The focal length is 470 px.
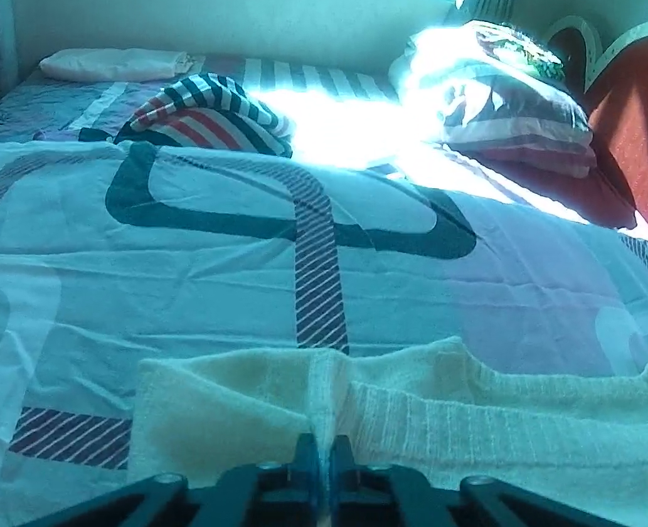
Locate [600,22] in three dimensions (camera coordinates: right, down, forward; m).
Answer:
(1.040, -0.974, 1.395)

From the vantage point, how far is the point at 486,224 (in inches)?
13.45

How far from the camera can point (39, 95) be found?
115.8cm

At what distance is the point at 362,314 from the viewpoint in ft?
0.791

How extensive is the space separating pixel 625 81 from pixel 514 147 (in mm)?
553

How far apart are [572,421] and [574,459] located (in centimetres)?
2.3

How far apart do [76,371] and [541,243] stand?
0.330 m

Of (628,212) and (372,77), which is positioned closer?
(628,212)

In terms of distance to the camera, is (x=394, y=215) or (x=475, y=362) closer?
(x=475, y=362)

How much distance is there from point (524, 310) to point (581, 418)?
0.290 feet

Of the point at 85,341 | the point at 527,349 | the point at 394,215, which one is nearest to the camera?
the point at 85,341

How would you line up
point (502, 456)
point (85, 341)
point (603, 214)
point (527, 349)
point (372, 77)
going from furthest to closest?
point (372, 77) → point (603, 214) → point (527, 349) → point (85, 341) → point (502, 456)

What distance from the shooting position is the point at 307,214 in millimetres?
304

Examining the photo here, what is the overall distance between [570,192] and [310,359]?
1239 mm

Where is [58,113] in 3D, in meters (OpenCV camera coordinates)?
(-0.694, -0.422, 1.055)

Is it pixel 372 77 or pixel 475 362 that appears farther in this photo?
pixel 372 77

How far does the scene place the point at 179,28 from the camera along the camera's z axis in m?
1.563

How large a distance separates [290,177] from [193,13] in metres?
1.572

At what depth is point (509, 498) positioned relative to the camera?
8.2 centimetres

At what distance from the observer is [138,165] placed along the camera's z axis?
321 millimetres

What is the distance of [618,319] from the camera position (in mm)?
287

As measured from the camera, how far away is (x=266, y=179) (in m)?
0.332

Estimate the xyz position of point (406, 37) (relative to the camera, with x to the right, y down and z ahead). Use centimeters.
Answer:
(31.8, -90.7, 168.9)
